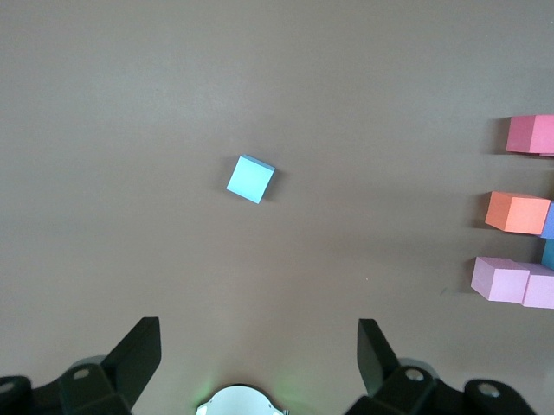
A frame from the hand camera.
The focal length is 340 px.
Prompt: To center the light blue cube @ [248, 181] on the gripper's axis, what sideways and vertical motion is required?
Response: 4.2 centimeters left, then 7.6 centimeters up

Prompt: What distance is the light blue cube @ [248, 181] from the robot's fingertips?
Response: ~41.3 centimeters

